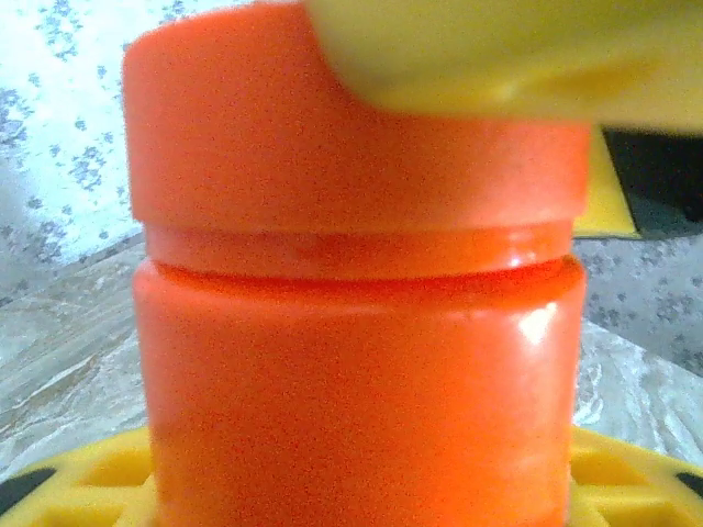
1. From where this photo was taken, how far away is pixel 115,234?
0.504 m
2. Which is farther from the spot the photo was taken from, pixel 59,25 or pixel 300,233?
Pixel 59,25
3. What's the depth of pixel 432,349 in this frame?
0.045 m
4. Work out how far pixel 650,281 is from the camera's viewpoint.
0.571 m
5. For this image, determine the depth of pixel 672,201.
0.092 m
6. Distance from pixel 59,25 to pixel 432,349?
0.461 m
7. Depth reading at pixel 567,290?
0.051 m
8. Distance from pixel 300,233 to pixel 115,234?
0.538 m
